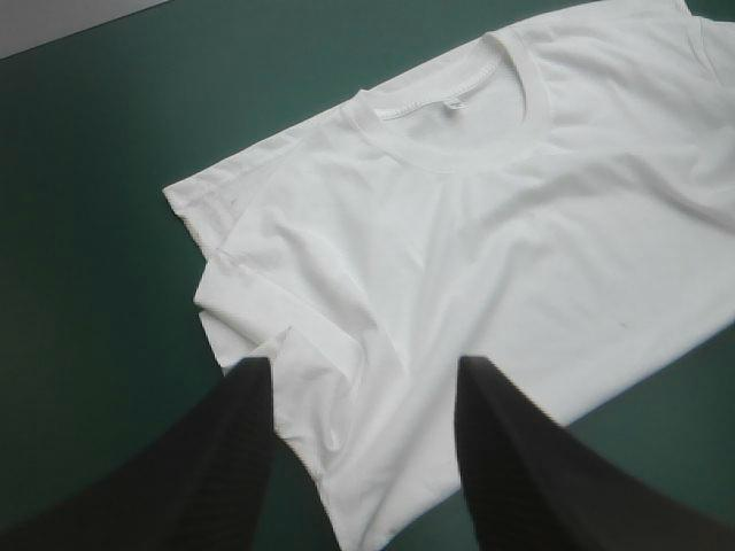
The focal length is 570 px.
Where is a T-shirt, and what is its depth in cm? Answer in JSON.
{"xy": [519, 203], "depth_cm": 47.1}
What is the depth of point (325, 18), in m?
0.56
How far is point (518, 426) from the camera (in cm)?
8.7
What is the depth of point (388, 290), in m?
0.43
